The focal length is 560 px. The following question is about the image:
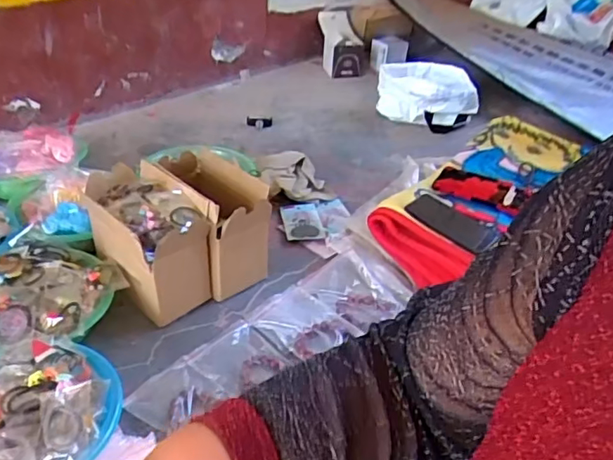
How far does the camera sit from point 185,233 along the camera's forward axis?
83.2 cm

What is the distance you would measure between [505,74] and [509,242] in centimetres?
161.3

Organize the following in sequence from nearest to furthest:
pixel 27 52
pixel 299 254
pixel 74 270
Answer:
pixel 74 270 < pixel 299 254 < pixel 27 52

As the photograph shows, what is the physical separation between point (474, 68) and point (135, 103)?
40.06 inches

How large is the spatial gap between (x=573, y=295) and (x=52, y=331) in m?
0.701

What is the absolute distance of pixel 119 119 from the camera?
62.32 inches

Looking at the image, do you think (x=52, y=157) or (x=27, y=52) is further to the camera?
(x=27, y=52)

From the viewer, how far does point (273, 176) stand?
4.009ft

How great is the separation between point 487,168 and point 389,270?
1.317 ft

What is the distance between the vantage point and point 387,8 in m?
1.963

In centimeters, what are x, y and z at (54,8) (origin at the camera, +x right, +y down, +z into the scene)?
(-60.4, -53.1, 136.2)

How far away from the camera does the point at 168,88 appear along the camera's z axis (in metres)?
1.689

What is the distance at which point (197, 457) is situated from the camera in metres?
0.310

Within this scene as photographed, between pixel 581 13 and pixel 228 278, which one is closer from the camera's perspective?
pixel 228 278

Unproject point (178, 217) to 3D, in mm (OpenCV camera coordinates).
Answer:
(-195, -18, 856)

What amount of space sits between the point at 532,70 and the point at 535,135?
662 mm

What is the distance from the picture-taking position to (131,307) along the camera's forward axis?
0.910 metres

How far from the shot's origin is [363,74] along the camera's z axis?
202.6 centimetres

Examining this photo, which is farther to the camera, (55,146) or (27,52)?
(27,52)

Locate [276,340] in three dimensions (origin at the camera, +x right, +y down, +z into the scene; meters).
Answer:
(-0.046, 0.171, 0.865)

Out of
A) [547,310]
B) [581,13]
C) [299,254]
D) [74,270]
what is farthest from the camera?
[581,13]

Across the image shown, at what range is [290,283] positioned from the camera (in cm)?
99.4

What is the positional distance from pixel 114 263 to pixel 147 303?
85mm
